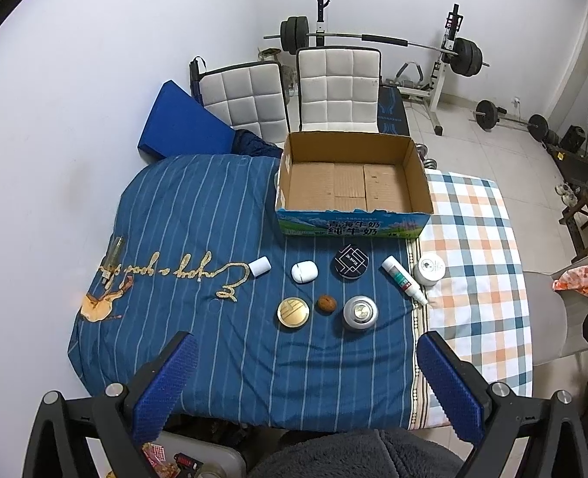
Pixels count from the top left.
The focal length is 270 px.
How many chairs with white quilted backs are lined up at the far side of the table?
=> There are two chairs with white quilted backs.
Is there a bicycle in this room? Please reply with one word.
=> No
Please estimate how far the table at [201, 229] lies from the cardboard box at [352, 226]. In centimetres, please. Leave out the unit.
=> 36.8
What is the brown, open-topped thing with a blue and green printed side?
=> A cardboard box
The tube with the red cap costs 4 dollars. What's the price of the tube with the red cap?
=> The tube with the red cap costs 4 dollars.
